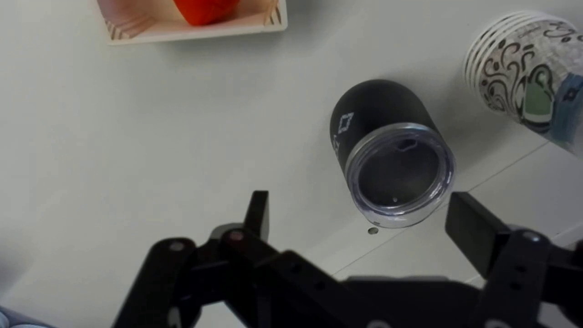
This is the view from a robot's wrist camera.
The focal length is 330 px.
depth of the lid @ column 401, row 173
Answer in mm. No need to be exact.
255 millimetres
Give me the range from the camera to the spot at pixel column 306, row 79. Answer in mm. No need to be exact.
328 millimetres
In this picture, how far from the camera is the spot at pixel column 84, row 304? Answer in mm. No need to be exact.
522 millimetres
